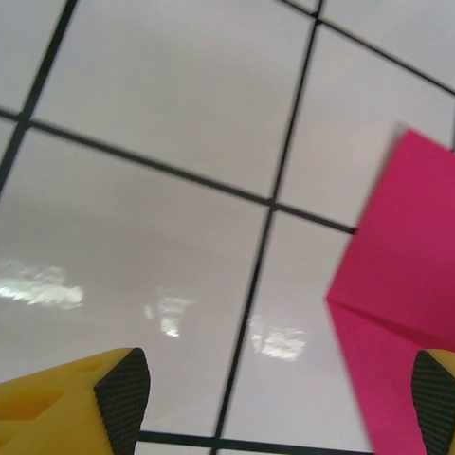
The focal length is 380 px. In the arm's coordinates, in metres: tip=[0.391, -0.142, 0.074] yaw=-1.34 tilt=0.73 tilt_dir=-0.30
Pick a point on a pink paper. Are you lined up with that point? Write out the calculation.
Pink paper: pixel (444, 256)
Where the gripper would land, going straight down: (214, 335)
Gap right in the picture ≈ 0.125 m
Gap up in the picture ≈ 0.036 m
Picture right, in the arm's axes = (cos(yaw), sin(yaw)) = (cos(-1.34), sin(-1.34)) = (0.229, -0.973)
Picture up, in the arm's axes = (-sin(yaw), cos(yaw)) = (0.973, 0.229)
Move = gap right × picture right + gap up × picture up = 0.125 × (0.229, -0.973) + 0.036 × (0.973, 0.229) = (0.064, -0.113) m
Goal = tip + move = (0.391, -0.142) + (0.064, -0.113) = (0.455, -0.255) m
Distance to move = √(0.064² + (-0.113)²) = 0.130 m
Lined up (within 0.02 m)? 0.130 ≥ 0.02, so no
